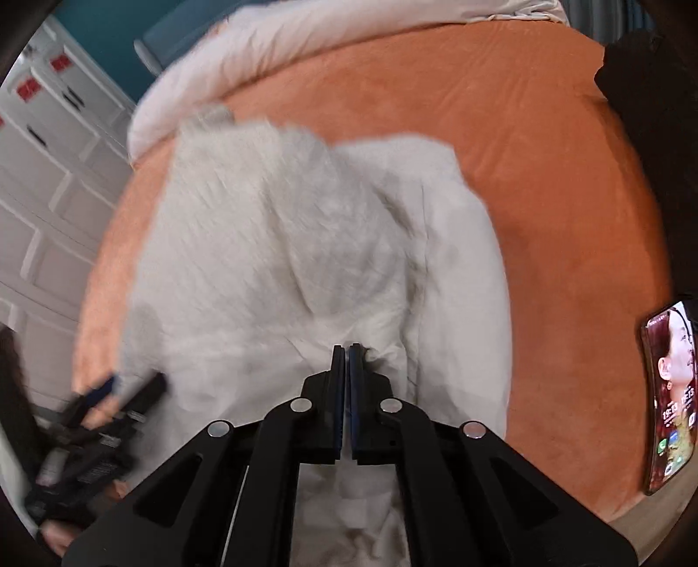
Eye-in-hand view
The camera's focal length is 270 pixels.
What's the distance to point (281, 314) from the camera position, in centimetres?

12.7 cm

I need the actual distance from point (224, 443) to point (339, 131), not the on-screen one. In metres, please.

0.363 m

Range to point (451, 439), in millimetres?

64 mm

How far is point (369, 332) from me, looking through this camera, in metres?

0.116 m

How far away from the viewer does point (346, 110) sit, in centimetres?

34.1 cm

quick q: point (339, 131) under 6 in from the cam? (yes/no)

no

